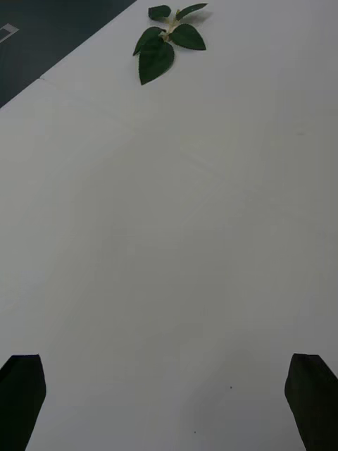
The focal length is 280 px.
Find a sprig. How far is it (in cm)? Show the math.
Position in the image: (155, 52)
Endpoints: (136, 45), (204, 42)
Apparent span = sqrt((204 - 136)^2 + (45 - 42)^2) = 68 px
Actual span ≈ 9.1 cm
Depth = focal length * actual span / apparent span = 280 * 9.1 / 68 = 37.5 cm
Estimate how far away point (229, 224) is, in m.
0.25
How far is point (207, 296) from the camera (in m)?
0.22
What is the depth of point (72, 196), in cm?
28.3
